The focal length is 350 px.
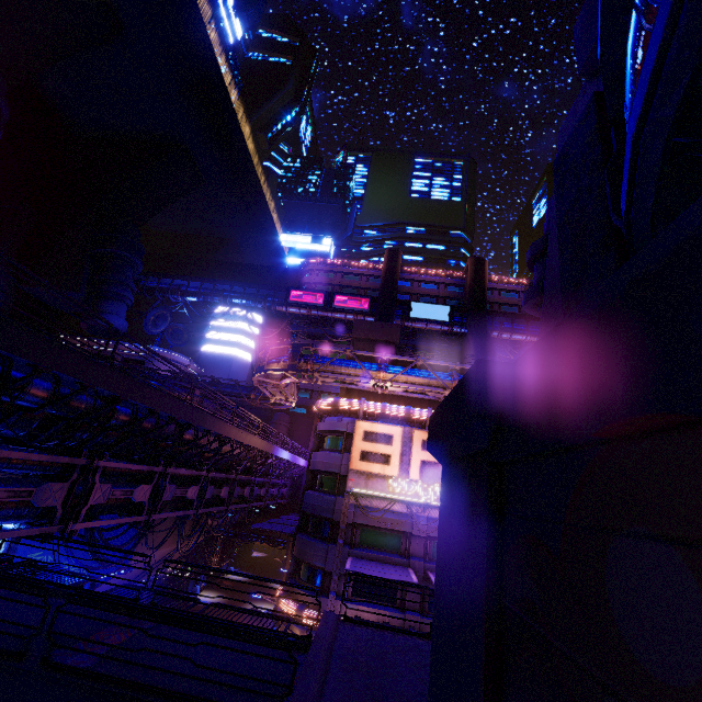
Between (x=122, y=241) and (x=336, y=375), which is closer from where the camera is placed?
(x=336, y=375)

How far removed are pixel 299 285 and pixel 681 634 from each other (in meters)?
71.2

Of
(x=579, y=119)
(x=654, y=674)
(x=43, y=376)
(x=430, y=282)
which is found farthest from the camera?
(x=430, y=282)

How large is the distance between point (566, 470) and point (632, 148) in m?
2.34

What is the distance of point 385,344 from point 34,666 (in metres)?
26.5

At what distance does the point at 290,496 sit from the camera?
161ft

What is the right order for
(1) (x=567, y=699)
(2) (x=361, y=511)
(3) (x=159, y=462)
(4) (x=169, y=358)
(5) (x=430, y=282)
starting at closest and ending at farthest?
(1) (x=567, y=699) < (3) (x=159, y=462) < (2) (x=361, y=511) < (4) (x=169, y=358) < (5) (x=430, y=282)

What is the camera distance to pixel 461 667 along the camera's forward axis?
4348mm

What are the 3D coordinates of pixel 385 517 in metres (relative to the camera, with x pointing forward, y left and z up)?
(24.19, -2.38, -11.45)

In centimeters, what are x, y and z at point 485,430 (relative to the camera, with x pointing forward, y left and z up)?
(425, -163, -96)

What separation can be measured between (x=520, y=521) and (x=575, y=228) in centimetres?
419

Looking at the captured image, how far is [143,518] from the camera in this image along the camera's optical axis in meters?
16.3

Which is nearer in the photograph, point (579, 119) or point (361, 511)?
point (579, 119)

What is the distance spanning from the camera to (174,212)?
259 ft

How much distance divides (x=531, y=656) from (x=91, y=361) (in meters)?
11.6

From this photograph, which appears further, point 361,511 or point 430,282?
point 430,282

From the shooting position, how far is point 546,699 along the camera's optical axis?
2.72m

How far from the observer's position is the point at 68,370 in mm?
9320

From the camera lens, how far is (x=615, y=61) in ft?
11.1

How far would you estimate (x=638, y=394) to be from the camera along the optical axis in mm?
1960

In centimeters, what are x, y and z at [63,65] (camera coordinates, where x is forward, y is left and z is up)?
(5197, 4263, 4231)

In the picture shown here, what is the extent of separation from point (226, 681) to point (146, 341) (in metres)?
73.8

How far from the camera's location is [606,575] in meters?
2.25
